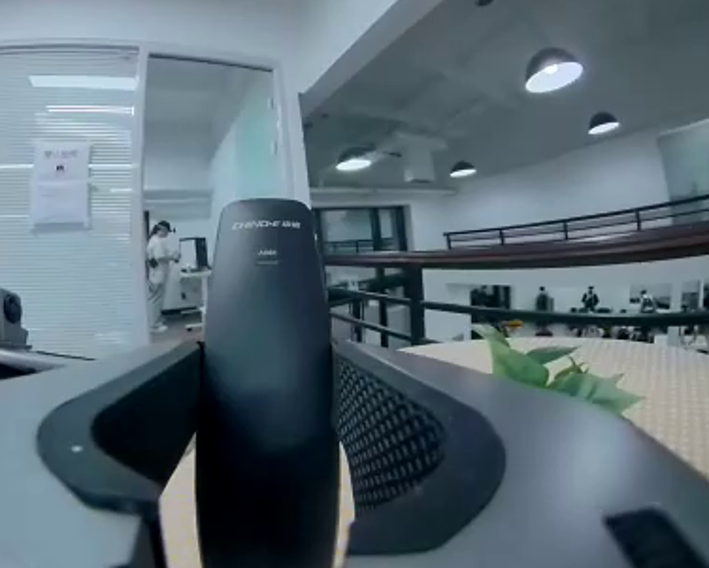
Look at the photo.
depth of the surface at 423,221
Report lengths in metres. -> 6.97 metres
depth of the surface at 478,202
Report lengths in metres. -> 6.23 metres
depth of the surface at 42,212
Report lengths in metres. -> 0.83 metres
